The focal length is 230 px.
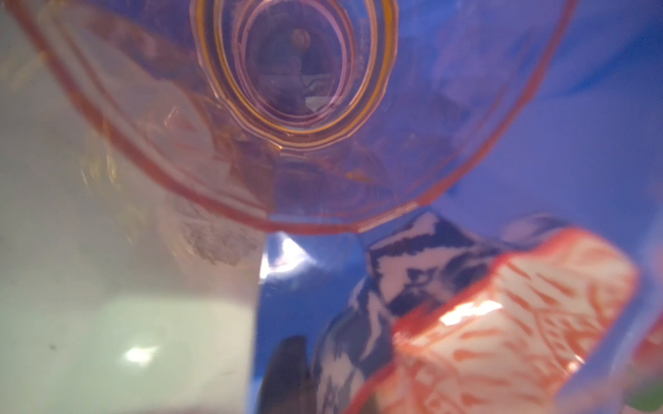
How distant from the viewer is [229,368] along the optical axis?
10.5 cm

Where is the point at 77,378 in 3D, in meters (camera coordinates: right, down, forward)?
(-0.103, 0.063, 0.097)

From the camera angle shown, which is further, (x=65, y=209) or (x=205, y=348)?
(x=205, y=348)

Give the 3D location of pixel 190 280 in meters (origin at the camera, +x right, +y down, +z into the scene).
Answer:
(-0.056, 0.025, 0.098)

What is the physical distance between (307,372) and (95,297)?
89mm

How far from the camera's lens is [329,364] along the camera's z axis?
0.08 metres

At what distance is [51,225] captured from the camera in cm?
8.3

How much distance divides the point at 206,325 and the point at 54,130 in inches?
3.33

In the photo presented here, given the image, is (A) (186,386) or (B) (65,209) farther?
(A) (186,386)

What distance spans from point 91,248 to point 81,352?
0.04 meters

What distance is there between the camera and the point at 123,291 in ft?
0.31

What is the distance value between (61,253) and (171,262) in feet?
0.12

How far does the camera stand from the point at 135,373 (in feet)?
0.34

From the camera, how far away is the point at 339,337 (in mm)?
80

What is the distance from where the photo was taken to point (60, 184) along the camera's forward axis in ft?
0.26

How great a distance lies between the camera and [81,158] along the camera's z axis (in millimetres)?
80
